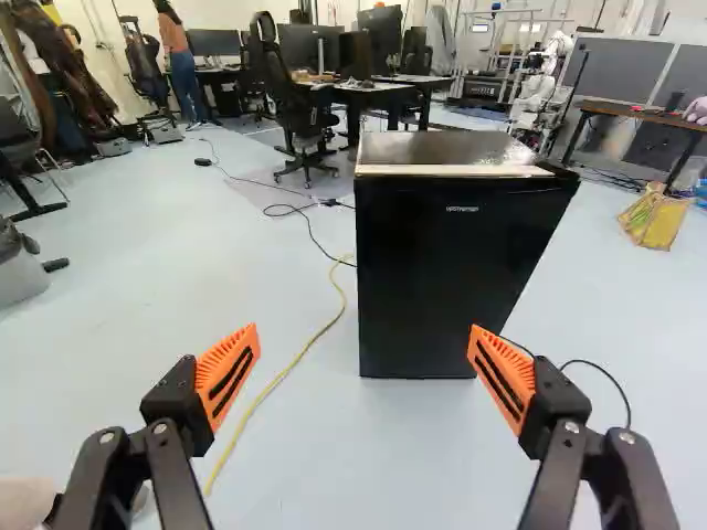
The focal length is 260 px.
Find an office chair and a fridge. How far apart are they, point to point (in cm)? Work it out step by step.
Office chair: at (299, 126), depth: about 205.5 cm
Fridge: at (458, 277), depth: about 68.5 cm
Difference across the image: about 139.4 cm
Depth difference = 205.5 - 68.5 = 137.0 cm
Total distance = sqrt(difference across the image^2 + depth difference^2) = sqrt(139.4^2 + 137.0^2) = 195.5 cm
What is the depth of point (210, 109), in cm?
503.9
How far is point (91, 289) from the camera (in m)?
1.462
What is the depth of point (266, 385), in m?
1.013
